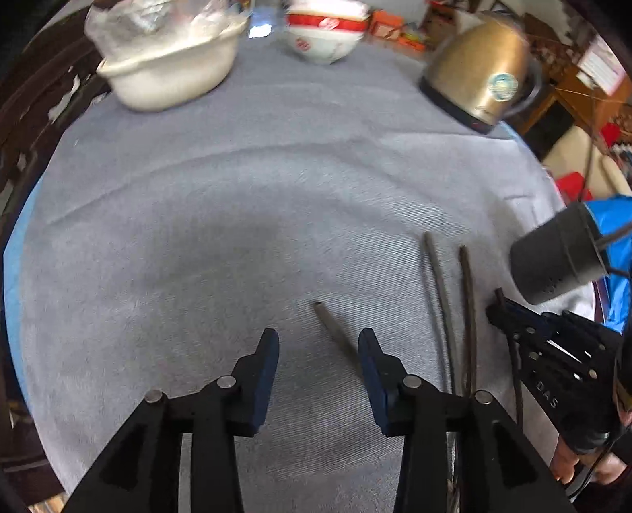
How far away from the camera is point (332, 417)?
116mm

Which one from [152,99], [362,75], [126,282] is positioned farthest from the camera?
[362,75]

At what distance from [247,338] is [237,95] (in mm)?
248

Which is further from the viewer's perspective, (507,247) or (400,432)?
(507,247)

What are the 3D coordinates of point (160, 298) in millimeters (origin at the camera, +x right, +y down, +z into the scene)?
(-95, 24, 127)

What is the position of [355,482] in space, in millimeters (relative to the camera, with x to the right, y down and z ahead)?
(24, 133, 99)

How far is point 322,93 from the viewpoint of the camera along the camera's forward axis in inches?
9.60

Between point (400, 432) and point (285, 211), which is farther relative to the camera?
point (285, 211)

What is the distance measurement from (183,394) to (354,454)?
0.104 meters

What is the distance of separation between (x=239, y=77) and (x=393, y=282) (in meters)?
0.300

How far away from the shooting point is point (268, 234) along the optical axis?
15.7 cm

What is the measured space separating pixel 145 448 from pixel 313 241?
0.467 feet

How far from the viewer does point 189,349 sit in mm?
119

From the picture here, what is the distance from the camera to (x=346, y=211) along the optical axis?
17.4 cm

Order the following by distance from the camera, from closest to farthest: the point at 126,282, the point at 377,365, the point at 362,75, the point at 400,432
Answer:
the point at 400,432 < the point at 377,365 < the point at 126,282 < the point at 362,75

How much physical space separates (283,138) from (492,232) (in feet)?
0.711

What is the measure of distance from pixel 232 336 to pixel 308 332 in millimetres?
43

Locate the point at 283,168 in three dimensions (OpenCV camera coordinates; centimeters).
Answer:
(-2.5, -6.9, 18.2)

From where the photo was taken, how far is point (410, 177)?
20.4cm

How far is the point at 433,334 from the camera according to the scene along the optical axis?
0.481ft

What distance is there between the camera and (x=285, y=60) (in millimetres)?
281

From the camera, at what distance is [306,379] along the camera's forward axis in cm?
12.4

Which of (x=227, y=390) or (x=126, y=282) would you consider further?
(x=126, y=282)
